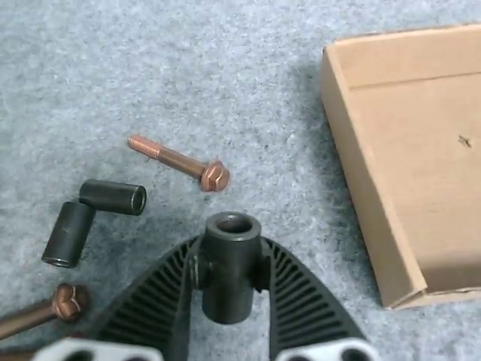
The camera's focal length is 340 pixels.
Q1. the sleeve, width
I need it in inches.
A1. 0.9

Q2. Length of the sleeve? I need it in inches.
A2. 1.5

